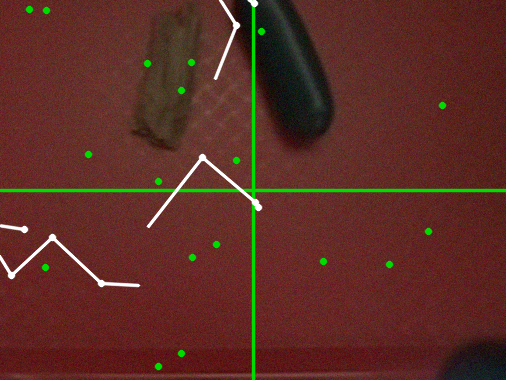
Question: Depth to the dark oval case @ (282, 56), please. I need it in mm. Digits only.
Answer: 276

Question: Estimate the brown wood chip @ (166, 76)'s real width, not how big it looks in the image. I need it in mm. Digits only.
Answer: 21

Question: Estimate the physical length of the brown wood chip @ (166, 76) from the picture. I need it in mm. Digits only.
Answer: 62

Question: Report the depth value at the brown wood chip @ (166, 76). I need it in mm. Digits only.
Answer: 278

